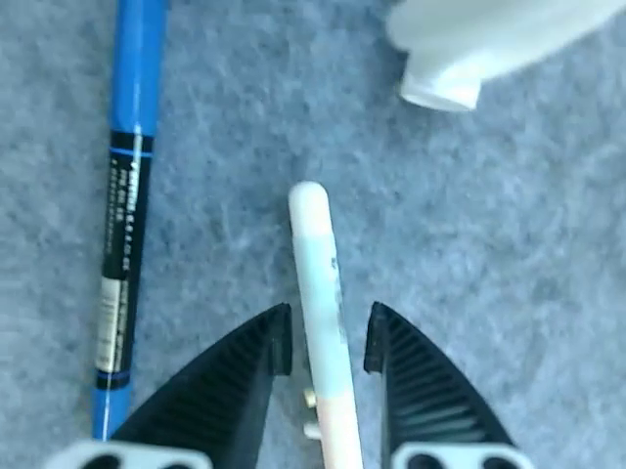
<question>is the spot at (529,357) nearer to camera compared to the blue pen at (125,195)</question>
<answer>Nope.</answer>
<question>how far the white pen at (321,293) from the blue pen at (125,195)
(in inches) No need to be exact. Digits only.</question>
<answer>2</answer>
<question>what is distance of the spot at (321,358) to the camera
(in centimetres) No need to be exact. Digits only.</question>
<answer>13</answer>
